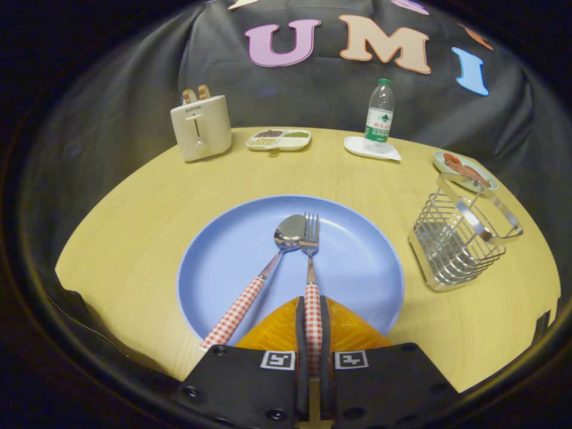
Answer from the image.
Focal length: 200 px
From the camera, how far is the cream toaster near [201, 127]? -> 14.4 inches.
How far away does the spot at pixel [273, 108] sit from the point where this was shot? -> 26.1 inches.
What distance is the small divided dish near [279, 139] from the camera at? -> 18.2 inches.
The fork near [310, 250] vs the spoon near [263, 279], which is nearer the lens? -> The spoon.
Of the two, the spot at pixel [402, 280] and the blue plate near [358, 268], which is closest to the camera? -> The spot at pixel [402, 280].
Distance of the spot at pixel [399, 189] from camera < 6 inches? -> Nope.
